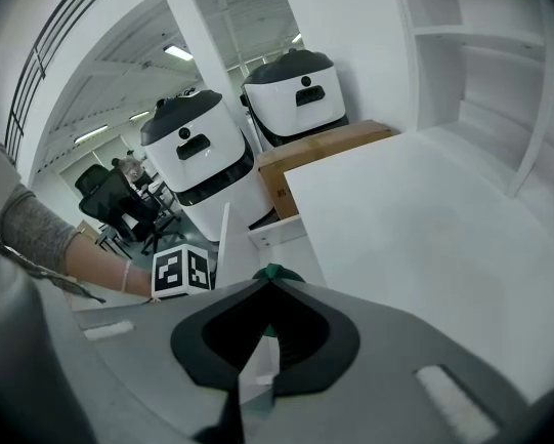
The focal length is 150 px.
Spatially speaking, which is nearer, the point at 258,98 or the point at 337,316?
the point at 337,316

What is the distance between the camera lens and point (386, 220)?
189 mm

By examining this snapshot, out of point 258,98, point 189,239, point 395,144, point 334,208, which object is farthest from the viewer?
point 189,239

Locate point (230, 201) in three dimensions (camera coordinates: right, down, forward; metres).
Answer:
(-0.269, -0.117, 0.869)

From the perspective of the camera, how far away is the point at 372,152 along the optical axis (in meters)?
0.292

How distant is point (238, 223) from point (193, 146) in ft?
1.747

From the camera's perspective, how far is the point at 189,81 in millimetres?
3050

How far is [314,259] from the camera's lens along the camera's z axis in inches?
15.90

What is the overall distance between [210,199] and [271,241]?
0.538 m

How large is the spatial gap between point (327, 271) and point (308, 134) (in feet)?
2.641

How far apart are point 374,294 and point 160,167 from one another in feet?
3.006

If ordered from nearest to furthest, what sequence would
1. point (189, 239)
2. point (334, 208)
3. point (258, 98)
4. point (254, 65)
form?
point (334, 208), point (258, 98), point (189, 239), point (254, 65)

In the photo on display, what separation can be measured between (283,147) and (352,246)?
23.76 inches

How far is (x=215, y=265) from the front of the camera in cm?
26.4

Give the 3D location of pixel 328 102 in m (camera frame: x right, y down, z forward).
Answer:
(0.284, -0.641, 0.668)

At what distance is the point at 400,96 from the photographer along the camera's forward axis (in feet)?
1.393

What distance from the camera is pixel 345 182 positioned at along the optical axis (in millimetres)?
263

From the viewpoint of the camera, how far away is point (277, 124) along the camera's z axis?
725mm

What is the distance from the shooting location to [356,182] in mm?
253

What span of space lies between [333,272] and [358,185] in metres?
0.161

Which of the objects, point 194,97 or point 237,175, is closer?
point 194,97

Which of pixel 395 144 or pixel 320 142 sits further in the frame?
pixel 320 142

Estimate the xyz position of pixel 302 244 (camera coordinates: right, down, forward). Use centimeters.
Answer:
(7.4, 6.6, 44.8)
